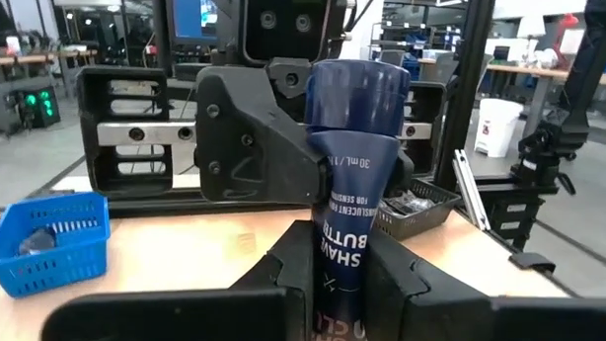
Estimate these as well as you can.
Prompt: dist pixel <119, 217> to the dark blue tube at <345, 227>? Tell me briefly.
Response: I'd say 53.7cm.

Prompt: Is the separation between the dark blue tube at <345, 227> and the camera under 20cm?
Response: Yes.

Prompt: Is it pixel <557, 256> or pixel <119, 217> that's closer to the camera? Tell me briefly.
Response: Pretty sure it's pixel <119, 217>.

